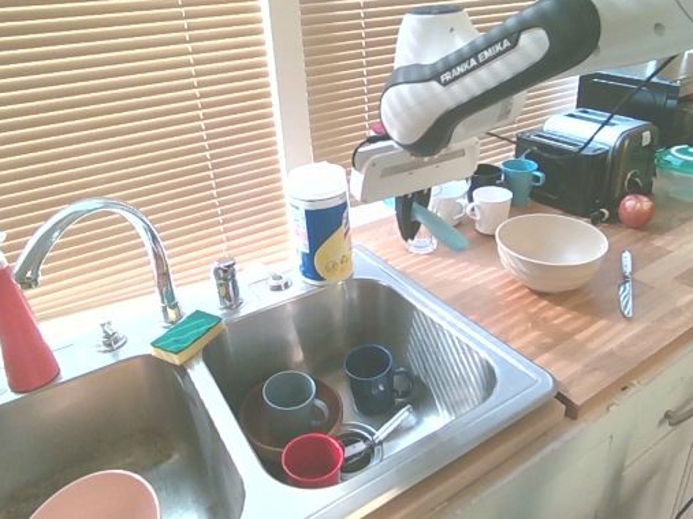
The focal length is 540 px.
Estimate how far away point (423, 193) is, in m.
0.810
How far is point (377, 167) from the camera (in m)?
0.735
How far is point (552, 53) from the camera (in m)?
0.445
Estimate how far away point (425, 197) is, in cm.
81.7
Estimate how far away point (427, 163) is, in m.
0.772
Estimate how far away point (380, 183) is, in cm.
75.3
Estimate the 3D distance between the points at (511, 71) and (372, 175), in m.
0.296
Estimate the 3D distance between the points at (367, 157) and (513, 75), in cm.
28.4
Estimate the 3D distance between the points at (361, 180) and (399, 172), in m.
0.058
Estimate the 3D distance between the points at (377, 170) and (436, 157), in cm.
9.7
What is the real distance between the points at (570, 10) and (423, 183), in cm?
38.7
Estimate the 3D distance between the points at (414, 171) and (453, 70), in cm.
26.3
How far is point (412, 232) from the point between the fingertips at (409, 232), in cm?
1.5
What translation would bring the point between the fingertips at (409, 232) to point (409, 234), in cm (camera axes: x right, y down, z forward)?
-0.2, 0.1, -1.5
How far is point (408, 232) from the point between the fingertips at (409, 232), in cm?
1.6
